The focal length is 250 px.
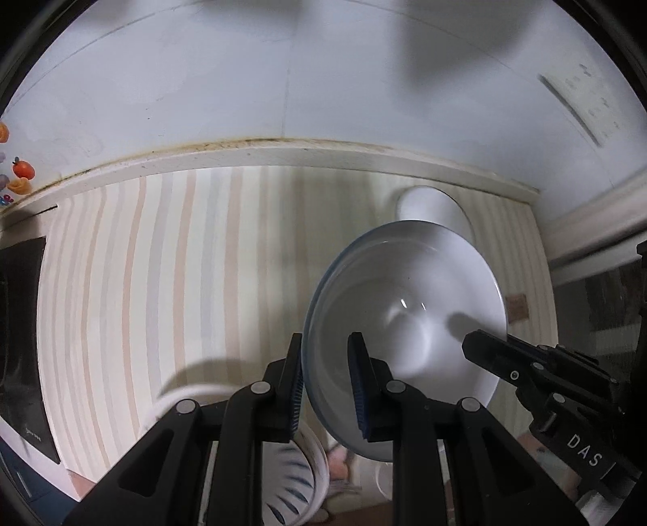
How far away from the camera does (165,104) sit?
0.207 m

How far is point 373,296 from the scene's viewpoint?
0.160 metres

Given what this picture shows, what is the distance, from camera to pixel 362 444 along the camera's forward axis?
0.305 feet

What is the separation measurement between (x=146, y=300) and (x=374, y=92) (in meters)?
0.387

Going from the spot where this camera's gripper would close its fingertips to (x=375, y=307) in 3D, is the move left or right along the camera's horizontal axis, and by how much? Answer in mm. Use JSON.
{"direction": "right", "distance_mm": 34}

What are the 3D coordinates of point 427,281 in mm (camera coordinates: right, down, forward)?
(67, 5, 152)

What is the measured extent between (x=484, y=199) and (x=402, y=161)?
0.203 metres

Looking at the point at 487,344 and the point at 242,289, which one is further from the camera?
the point at 242,289

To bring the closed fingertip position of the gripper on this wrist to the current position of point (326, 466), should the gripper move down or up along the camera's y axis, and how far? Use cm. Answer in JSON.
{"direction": "down", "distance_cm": 18.8}

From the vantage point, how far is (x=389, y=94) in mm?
237

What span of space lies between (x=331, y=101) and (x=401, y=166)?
162 millimetres

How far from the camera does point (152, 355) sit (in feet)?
0.806

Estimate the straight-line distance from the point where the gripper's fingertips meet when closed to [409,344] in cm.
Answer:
6.5

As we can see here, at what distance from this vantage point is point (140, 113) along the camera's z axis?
205 mm

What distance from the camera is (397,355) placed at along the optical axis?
0.157 metres

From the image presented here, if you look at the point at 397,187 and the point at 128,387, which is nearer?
the point at 128,387

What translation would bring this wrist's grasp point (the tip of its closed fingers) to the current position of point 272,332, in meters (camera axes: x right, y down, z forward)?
(-0.061, 0.035, 0.151)

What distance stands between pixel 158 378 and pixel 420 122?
48.4cm

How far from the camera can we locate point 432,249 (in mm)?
143

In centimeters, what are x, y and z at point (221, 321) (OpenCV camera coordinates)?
(-12.3, 5.8, 27.4)

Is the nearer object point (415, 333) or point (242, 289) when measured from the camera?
point (415, 333)

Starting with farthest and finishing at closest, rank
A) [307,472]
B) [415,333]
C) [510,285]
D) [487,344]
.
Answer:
[510,285] > [307,472] > [415,333] > [487,344]

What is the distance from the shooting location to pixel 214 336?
0.881 feet

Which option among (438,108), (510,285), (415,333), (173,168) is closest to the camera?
(415,333)

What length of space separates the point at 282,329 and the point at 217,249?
0.131m

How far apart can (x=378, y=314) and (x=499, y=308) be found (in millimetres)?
80

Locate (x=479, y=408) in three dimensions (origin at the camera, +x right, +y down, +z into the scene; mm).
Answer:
(48, 42, 57)
